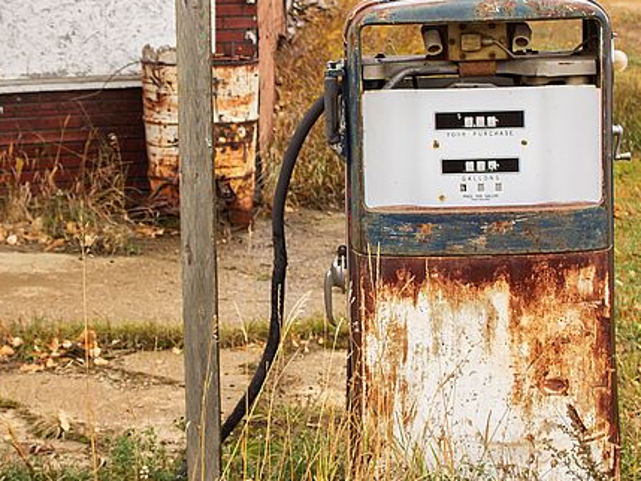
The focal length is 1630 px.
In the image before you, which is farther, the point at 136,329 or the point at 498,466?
the point at 136,329

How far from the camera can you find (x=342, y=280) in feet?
16.0

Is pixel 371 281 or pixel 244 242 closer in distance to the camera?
pixel 371 281

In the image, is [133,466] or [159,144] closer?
[133,466]

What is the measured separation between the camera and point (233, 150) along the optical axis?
33.0 feet

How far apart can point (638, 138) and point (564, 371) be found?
25.9 ft

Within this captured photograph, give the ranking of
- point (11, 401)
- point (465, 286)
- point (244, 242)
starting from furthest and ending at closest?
point (244, 242), point (11, 401), point (465, 286)

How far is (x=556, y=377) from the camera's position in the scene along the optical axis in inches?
185

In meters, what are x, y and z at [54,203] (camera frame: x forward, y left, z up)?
(10.02, 1.65, 0.23)

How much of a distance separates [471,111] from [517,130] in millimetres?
146

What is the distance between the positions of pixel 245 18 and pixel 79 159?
4.61 ft

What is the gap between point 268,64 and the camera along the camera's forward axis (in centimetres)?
1248

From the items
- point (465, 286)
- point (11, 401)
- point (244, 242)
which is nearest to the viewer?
point (465, 286)

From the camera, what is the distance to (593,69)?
4730mm

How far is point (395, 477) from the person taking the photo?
15.1 ft

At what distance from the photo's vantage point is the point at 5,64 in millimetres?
10063

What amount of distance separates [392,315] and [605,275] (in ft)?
2.05

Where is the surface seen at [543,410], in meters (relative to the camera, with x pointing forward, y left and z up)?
(4.71, -0.63, -0.48)

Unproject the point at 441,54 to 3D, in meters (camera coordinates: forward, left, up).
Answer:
(4.78, -0.35, 0.54)

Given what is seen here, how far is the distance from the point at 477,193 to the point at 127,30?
20.1 ft

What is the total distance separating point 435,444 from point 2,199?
5.84 m

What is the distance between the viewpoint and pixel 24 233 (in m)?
9.66

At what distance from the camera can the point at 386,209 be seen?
465cm
